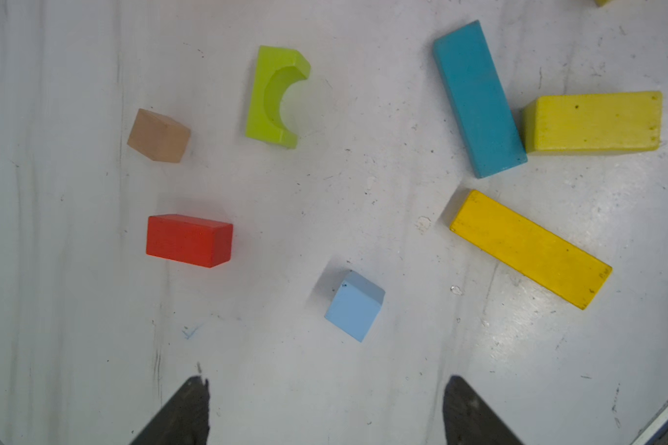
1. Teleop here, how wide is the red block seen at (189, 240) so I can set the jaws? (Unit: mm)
Around 34 millimeters.
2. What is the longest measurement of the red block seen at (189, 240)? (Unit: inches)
Around 2.5 inches.
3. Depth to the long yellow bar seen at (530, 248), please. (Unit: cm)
Around 20.5 centimeters.
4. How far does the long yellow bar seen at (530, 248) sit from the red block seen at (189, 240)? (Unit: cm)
Around 23.3 centimeters.
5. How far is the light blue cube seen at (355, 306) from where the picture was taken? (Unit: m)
Around 0.218 meters.
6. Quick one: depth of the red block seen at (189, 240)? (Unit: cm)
Around 24.7 centimeters.
